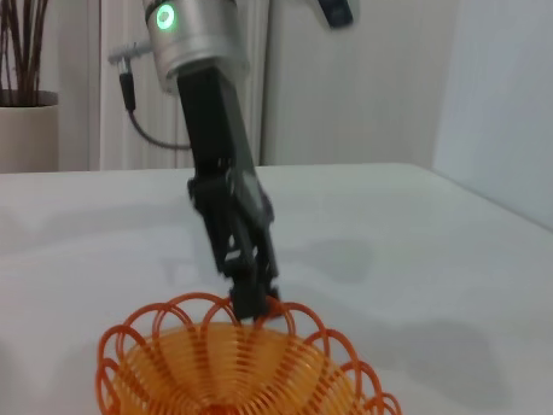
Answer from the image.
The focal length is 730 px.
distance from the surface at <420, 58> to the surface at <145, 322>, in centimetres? Somewhere around 77.7 centimetres.
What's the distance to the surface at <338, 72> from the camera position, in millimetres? I'd estimate 1412 millimetres.
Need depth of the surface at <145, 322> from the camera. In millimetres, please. Looks like 470 millimetres.
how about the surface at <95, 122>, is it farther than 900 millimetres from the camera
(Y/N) Y
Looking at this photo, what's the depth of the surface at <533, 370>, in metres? Its depth is about 0.448 metres.
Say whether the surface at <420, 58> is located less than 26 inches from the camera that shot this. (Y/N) N
